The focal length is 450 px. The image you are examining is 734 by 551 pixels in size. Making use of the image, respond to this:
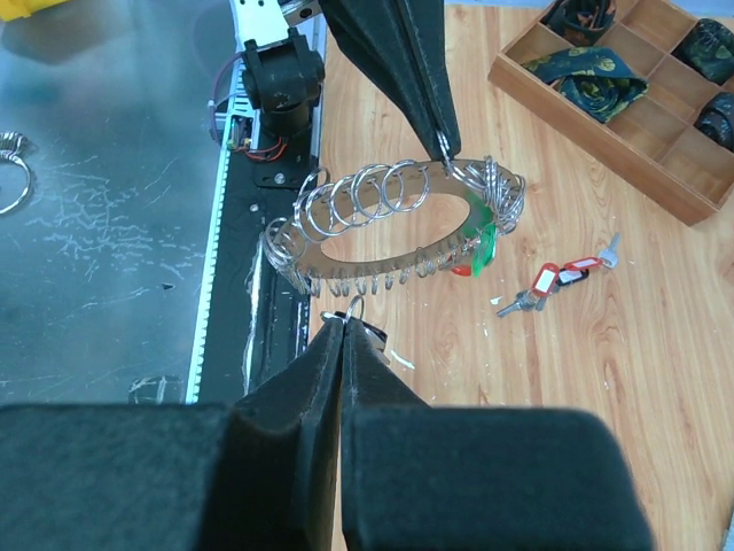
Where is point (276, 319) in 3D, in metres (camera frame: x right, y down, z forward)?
(-0.103, 0.056, 0.529)

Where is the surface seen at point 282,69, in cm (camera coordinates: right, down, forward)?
(-8.6, -21.6, 47.3)

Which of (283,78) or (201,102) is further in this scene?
(201,102)

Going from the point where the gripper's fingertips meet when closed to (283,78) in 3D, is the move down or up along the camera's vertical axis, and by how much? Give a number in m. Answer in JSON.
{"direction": "up", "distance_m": 0.227}

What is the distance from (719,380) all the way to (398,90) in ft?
1.885

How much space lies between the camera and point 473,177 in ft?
0.623

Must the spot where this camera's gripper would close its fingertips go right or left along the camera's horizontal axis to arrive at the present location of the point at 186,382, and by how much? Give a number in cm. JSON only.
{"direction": "left", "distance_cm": 19.3}

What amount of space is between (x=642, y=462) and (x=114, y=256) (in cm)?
66.3

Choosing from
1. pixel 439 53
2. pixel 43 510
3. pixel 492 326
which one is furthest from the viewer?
pixel 492 326

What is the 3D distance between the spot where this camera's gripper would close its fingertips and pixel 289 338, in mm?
387

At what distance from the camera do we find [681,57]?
24.53 inches

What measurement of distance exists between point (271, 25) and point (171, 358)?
0.377m

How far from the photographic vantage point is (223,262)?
0.544 m

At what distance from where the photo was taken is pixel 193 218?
56.3 cm

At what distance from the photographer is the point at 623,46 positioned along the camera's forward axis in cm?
63.2

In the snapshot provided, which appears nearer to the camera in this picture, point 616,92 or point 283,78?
point 283,78

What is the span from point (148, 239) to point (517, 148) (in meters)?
0.504

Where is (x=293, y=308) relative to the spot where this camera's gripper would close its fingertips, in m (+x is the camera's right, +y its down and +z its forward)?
(-0.078, 0.023, 0.386)

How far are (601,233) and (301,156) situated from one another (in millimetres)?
409

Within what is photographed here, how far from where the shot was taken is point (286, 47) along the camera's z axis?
466mm

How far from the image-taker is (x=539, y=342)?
534mm

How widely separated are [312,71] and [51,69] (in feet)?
1.377

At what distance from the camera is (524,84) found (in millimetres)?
613

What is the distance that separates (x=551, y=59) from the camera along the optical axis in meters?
0.623

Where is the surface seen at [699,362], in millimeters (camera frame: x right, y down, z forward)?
(407, 109, 535)

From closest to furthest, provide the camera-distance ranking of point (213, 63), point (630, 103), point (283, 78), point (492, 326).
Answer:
point (283, 78) → point (492, 326) → point (630, 103) → point (213, 63)
